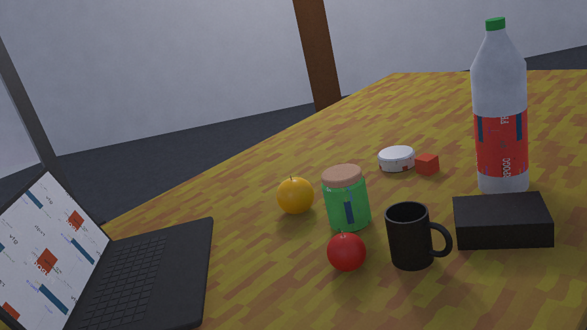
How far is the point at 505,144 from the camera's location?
30.40 inches

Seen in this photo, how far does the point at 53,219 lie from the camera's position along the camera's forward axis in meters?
0.835

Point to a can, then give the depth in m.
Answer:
(396, 158), 0.984 m

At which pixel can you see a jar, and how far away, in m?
(346, 198), 0.783 m

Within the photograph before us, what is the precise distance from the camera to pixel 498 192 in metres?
0.814

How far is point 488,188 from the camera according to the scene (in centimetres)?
82.6

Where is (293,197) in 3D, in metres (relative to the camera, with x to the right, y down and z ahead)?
(0.001, 0.065, 0.886)

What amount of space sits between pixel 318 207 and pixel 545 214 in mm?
420

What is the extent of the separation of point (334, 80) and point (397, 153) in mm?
1239

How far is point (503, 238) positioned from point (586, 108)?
2.061 ft

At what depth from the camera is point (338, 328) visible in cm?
60.8

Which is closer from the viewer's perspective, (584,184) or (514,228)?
(514,228)

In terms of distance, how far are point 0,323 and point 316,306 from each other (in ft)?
1.925

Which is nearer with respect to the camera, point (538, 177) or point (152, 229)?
point (538, 177)

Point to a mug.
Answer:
(413, 236)

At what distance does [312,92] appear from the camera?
7.246 feet

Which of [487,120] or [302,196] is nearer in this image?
[487,120]

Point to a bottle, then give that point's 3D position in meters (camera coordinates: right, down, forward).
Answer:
(500, 112), at (0.350, -0.088, 0.752)

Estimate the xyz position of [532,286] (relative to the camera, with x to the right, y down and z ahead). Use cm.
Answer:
(32.3, 16.4, 59.9)

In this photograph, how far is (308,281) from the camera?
2.345 ft

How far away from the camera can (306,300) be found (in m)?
0.674
